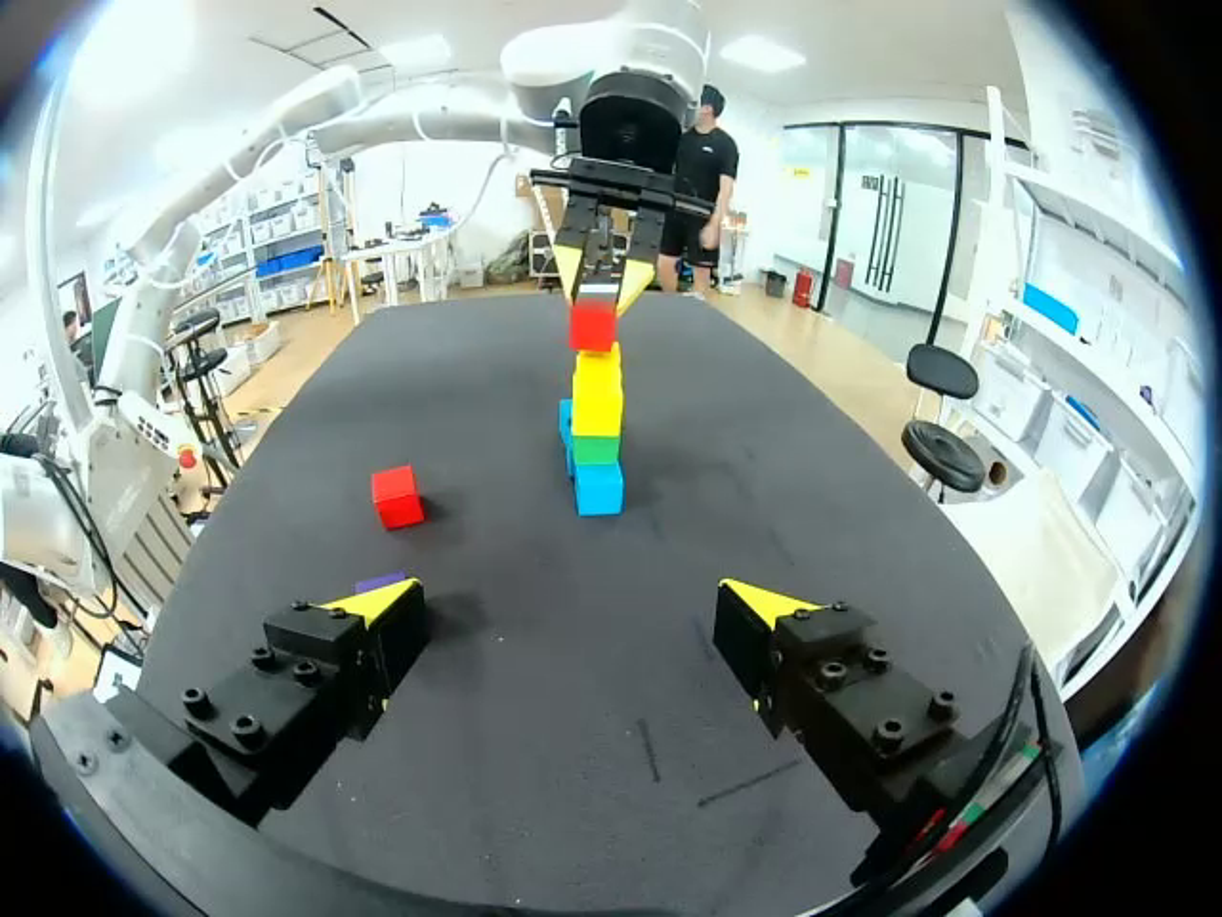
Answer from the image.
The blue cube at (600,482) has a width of 1.3 inches.
